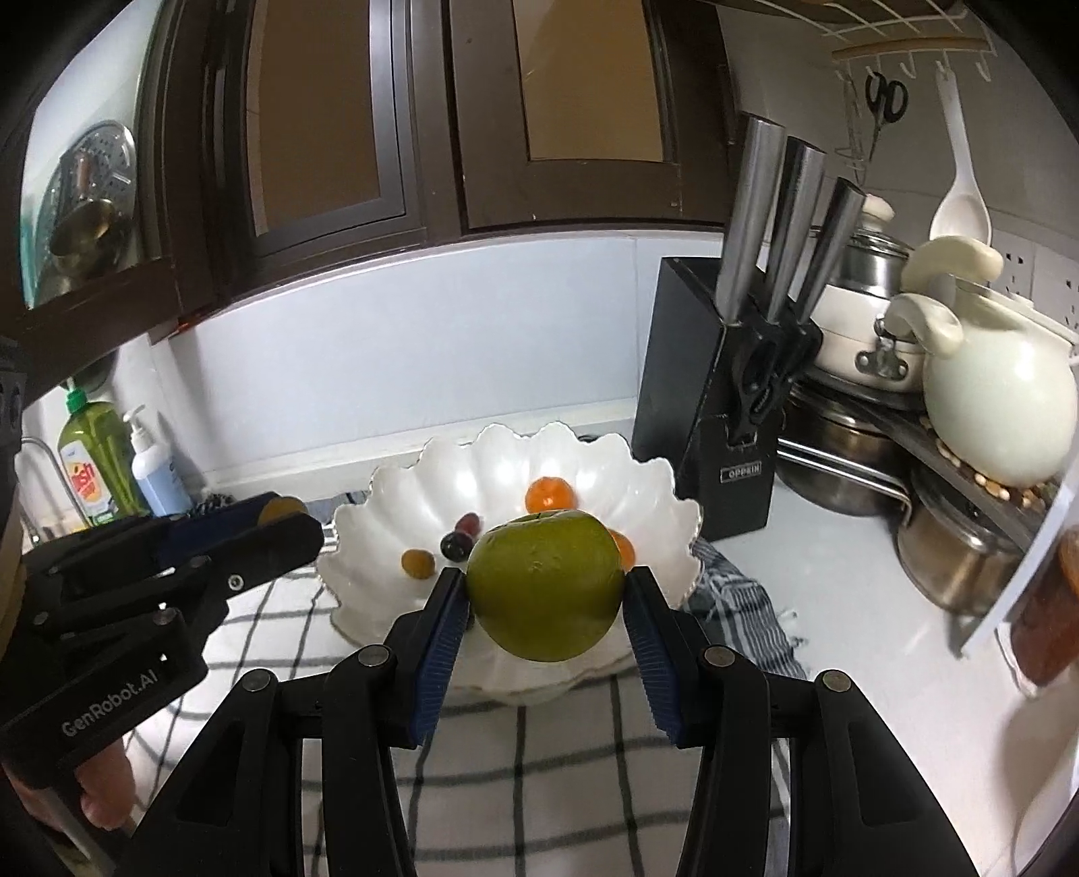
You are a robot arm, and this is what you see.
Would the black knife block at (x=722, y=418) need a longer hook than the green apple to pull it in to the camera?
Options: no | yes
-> yes
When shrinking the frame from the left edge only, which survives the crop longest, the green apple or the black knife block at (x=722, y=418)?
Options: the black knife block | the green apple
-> the black knife block
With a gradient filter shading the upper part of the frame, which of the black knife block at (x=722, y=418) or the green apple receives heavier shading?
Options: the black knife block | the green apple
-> the black knife block
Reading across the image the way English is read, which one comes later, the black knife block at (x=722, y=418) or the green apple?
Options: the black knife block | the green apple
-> the black knife block
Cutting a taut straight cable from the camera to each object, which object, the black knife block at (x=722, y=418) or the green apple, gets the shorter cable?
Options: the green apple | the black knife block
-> the green apple
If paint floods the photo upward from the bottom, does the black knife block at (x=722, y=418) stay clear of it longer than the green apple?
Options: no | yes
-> yes
